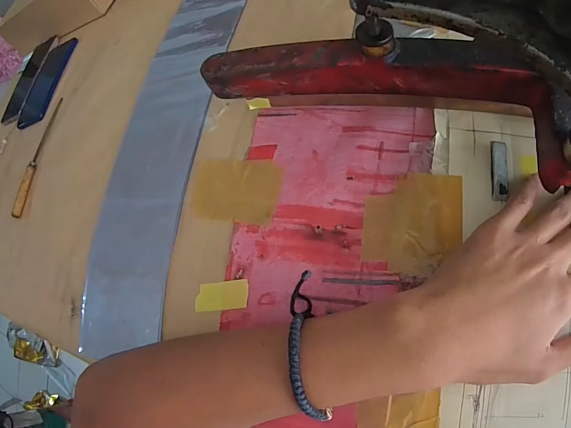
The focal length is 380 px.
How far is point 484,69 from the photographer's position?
19.0cm

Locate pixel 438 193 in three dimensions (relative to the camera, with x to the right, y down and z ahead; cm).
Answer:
(10.3, -1.5, 24.0)

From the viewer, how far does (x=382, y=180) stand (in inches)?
10.29

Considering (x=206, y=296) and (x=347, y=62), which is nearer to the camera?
(x=347, y=62)

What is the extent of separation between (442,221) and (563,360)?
0.12 meters

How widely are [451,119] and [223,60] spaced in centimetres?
17.5

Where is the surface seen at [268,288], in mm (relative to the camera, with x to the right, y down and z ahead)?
(-13, 50, 255)

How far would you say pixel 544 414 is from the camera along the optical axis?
0.558ft

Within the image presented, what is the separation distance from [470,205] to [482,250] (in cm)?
5.4

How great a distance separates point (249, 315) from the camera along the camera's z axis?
0.832 feet

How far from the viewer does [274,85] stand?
25.5 centimetres

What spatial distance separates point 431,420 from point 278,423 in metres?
0.10

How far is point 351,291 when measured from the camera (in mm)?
239

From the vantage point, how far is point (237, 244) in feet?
0.90

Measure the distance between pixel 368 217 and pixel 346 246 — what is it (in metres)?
0.03

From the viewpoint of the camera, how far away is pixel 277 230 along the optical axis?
0.879 feet

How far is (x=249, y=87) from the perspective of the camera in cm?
26.2

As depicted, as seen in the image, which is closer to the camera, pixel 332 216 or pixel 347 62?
pixel 347 62

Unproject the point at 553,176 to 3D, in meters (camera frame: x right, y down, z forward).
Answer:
(0.151, -0.024, 0.176)

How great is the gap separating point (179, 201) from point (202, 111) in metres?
0.09
